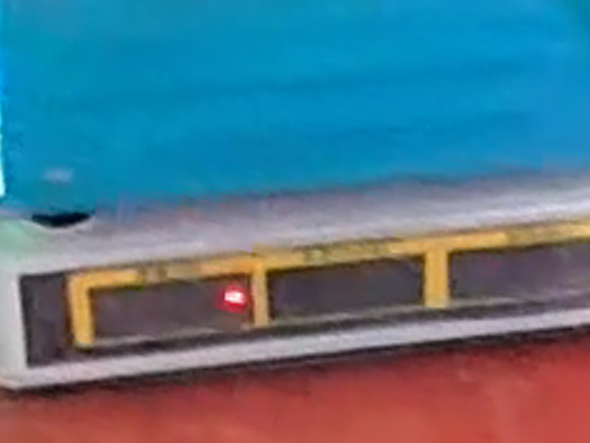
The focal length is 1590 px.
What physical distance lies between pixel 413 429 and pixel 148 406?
11.4 centimetres

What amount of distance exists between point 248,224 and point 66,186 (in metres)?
0.076

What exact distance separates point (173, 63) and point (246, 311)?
0.394ft

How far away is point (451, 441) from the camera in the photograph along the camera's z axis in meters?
0.659

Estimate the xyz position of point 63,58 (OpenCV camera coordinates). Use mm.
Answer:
(-99, -70, 693)

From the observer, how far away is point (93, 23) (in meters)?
0.715

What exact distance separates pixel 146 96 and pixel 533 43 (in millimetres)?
178

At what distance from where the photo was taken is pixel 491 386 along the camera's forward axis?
0.680 meters

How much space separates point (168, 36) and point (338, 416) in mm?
188

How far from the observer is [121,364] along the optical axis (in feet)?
2.140

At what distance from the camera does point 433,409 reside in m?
0.671

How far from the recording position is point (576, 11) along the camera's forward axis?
0.736 meters

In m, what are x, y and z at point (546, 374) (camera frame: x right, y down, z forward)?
(0.109, 0.066, 0.685)

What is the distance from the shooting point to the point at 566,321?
0.682 m

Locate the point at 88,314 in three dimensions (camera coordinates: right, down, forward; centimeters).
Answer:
(-8.3, 3.8, 64.6)

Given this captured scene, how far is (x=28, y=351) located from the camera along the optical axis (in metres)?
0.652

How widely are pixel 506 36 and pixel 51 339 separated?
250 millimetres

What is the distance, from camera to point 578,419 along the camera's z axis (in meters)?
0.668
